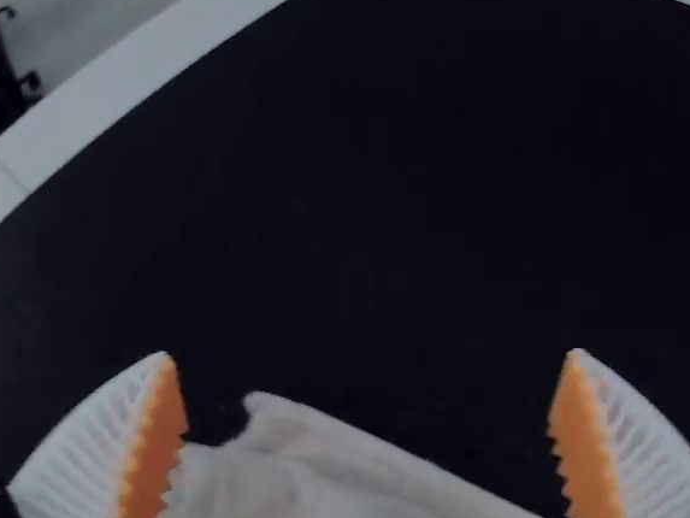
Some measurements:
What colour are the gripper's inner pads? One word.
Orange
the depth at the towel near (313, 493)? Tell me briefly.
Approximately 271 millimetres.
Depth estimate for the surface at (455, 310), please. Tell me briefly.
About 354 millimetres.
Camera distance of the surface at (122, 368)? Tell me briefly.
It's about 382 millimetres away.
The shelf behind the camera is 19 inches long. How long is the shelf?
19 inches
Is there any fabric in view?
Yes, at the bottom
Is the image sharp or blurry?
Somewhat blurry
